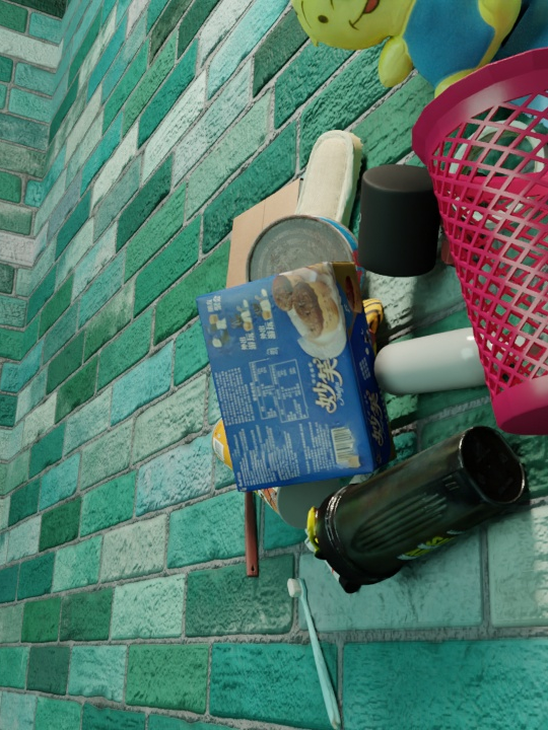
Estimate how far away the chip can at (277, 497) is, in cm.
109.3
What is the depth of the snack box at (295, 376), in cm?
92.6
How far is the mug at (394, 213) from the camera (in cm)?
91.9
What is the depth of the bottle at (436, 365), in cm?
82.7
